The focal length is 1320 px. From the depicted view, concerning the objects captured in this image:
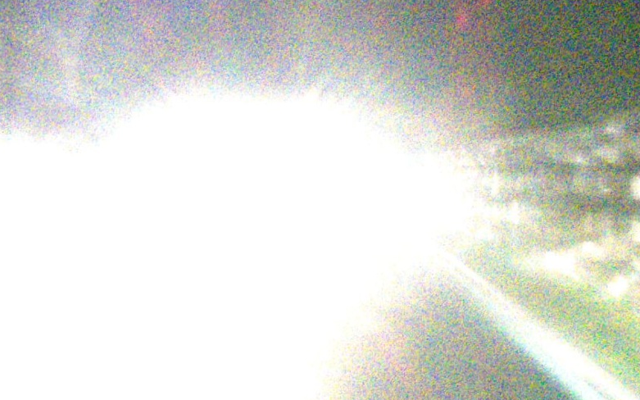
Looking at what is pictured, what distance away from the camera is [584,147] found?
63.1 ft

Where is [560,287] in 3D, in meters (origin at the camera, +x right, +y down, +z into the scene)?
(3.11, 1.08, 17.00)

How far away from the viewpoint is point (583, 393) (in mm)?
9948

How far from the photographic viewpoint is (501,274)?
2012cm

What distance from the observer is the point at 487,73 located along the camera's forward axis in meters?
52.2

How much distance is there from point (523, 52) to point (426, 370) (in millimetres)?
40569

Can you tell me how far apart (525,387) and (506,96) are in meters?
41.2

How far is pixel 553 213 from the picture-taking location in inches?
820

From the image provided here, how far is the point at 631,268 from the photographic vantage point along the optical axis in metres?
14.5

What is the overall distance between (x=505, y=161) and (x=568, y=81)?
59.3 ft

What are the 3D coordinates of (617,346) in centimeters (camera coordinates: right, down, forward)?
(254, 119, 1120)

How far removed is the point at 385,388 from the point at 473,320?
4.99m

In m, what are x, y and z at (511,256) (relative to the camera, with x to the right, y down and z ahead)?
(3.47, 0.96, 23.80)

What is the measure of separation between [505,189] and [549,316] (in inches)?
535

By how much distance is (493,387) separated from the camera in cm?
981

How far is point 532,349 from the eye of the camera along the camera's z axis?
1246 cm

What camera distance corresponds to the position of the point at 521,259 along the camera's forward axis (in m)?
22.2

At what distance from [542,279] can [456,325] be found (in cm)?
434
